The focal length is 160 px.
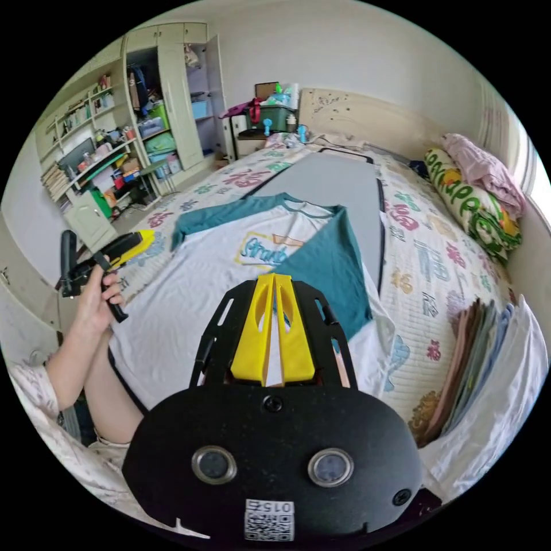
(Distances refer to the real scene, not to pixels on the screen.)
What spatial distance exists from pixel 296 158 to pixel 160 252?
4.021 ft

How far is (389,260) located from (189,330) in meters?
0.668

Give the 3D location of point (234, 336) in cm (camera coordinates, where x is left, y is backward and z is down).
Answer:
(2.0, -7.5, 2.6)

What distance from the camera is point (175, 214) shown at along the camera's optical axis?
2.373 ft

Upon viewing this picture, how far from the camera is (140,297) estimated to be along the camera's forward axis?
44.5cm

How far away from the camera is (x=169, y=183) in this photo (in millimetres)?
2247

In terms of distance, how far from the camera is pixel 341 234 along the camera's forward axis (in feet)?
1.714

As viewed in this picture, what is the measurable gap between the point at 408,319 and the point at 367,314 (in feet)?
0.538

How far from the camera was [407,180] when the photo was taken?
3.305ft

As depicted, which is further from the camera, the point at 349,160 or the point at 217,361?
the point at 349,160

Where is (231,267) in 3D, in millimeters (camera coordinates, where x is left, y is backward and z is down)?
(136, -480, -44)

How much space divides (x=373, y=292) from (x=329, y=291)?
0.421 ft

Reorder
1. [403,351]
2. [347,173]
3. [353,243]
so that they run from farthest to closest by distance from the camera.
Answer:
[347,173], [353,243], [403,351]

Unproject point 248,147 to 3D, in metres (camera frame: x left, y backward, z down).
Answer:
(0.393, -1.857, -1.946)

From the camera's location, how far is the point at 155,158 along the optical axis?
1836 mm

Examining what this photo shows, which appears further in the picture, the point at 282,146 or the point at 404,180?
the point at 282,146

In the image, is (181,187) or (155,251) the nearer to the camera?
(155,251)

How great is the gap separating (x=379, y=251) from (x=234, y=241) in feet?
1.669

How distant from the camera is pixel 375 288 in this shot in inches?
15.90

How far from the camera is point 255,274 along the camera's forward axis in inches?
18.04

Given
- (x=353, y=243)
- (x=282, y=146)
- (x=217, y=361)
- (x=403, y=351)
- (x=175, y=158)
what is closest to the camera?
(x=217, y=361)

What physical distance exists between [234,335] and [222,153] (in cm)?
394.4

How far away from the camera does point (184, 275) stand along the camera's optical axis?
1.574ft
